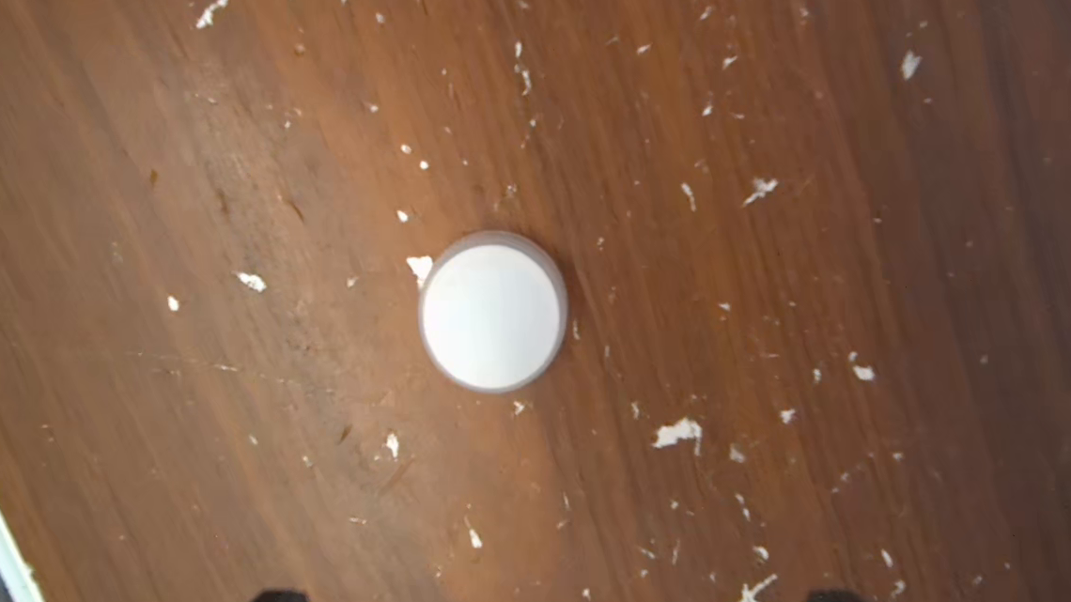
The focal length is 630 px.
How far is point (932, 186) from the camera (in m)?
0.185
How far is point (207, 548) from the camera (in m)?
0.189
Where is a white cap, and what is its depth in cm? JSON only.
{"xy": [495, 296], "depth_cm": 17.3}
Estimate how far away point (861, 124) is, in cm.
18.1
